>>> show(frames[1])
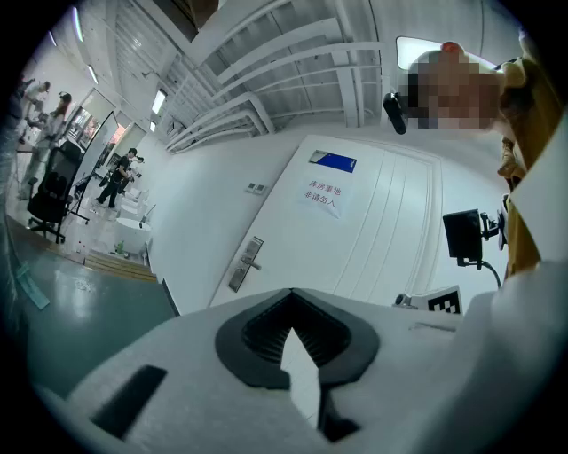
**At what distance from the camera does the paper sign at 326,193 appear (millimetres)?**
I'd estimate 733 mm.

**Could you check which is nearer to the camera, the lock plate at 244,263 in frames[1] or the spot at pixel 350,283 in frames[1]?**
The spot at pixel 350,283 in frames[1].

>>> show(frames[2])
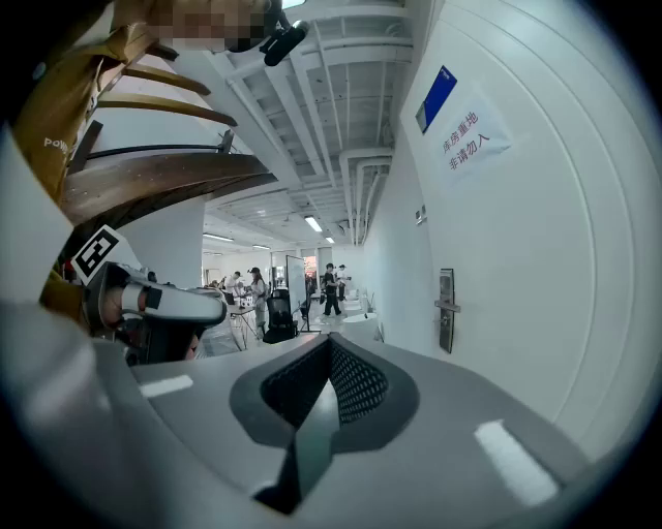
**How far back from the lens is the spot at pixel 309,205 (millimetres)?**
3117 mm from the camera.

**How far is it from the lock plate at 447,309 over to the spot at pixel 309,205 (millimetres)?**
It comes to 3063 mm.

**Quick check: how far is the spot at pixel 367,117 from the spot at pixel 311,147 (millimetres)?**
About 630 mm.

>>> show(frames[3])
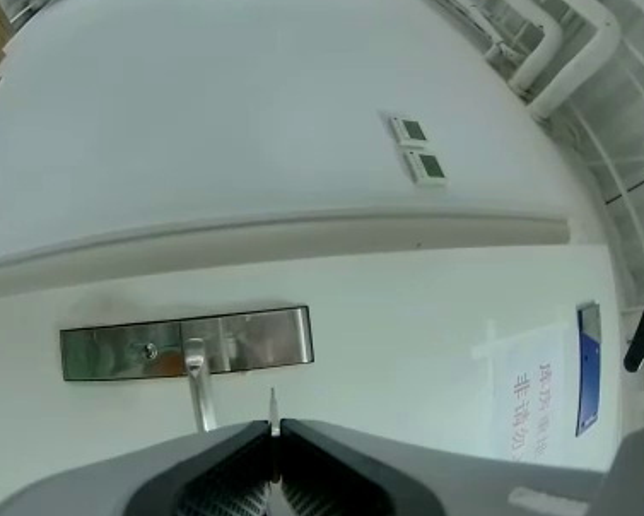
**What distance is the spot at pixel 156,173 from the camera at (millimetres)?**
Its depth is about 440 mm.

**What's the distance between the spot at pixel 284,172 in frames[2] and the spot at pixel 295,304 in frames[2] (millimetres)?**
~1877 mm

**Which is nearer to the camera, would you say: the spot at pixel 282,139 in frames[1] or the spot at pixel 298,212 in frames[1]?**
The spot at pixel 298,212 in frames[1].

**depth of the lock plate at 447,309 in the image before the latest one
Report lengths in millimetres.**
Looks like 517 mm.

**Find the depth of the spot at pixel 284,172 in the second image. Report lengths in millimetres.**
It's roughly 1690 mm from the lens.

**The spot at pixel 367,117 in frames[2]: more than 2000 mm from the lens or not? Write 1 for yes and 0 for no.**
0

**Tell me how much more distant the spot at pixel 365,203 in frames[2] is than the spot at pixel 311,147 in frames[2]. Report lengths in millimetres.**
1427 mm, approximately.

